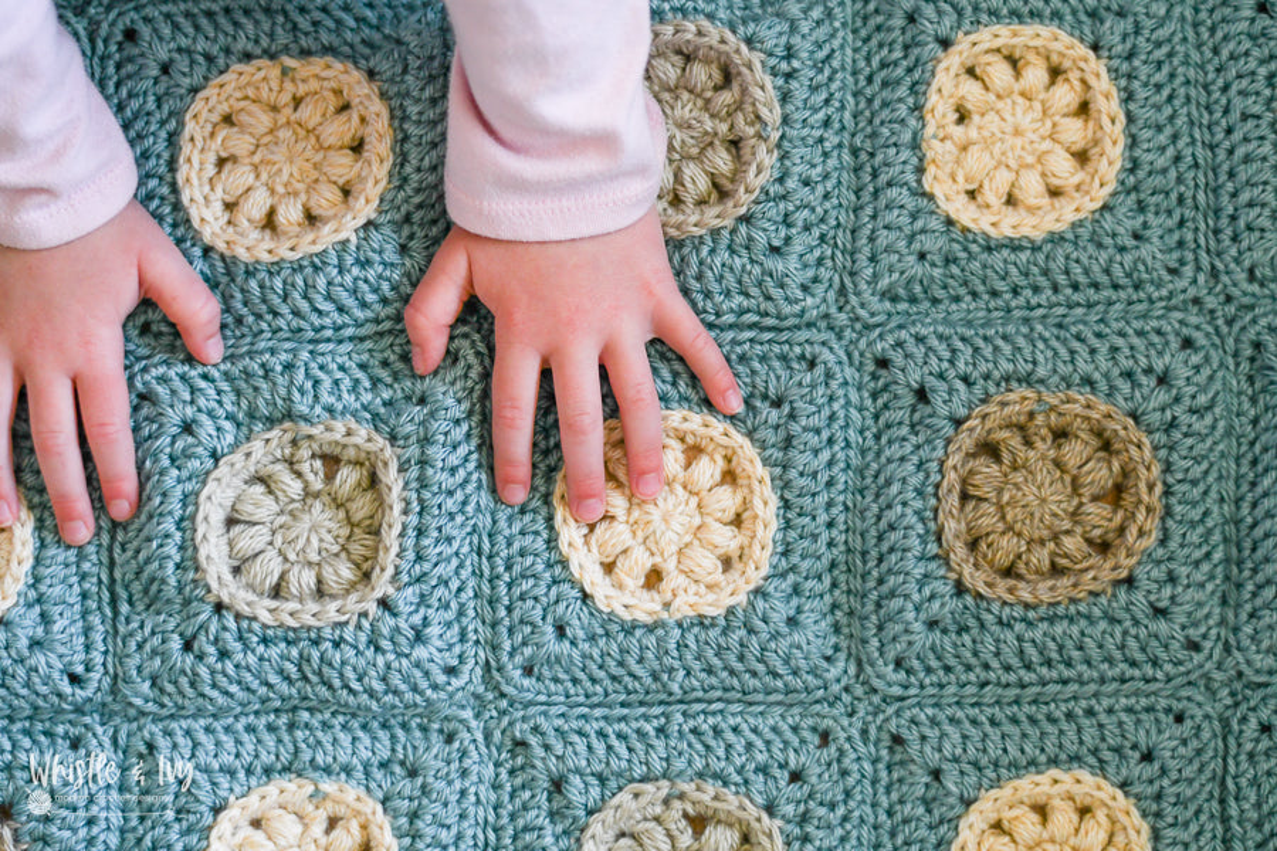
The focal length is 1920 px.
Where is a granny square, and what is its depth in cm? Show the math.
Position in the image: (1054, 631)
Opposite edges: (907, 691), (1182, 316)
Span in pixels = √((1182 − 907)² + (691 − 316)²) = 465 px
True span ≈ 17.0 cm
Depth = focal length × true span / span in pixels = 1920 × 17.0 / 465 = 70.2 cm
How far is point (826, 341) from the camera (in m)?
0.70
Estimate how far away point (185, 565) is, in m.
0.70
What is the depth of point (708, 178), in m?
0.71
